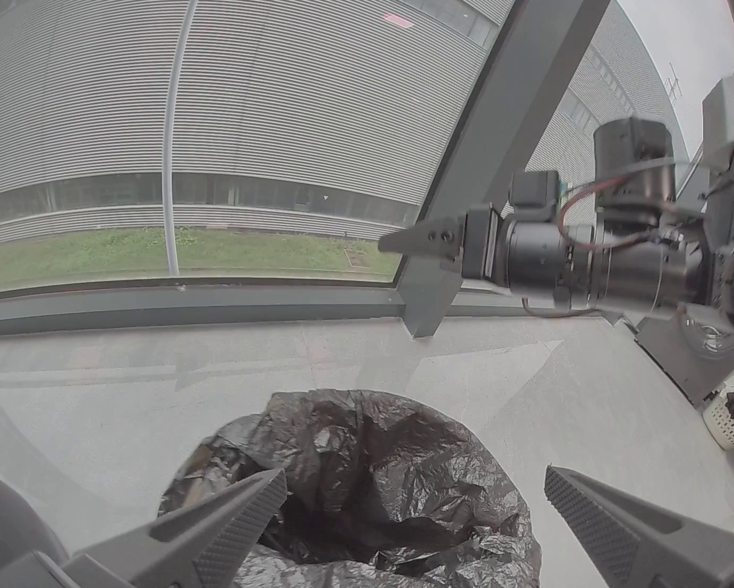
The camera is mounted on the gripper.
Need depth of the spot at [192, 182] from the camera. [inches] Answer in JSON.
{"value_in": 18}
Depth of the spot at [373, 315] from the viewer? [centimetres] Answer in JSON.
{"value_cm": 69}
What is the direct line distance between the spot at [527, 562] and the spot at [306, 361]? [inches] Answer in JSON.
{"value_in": 19}
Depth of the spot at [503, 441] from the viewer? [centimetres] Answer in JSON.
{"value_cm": 48}
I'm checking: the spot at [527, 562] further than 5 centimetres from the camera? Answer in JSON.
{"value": true}
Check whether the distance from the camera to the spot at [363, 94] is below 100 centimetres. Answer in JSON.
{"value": true}
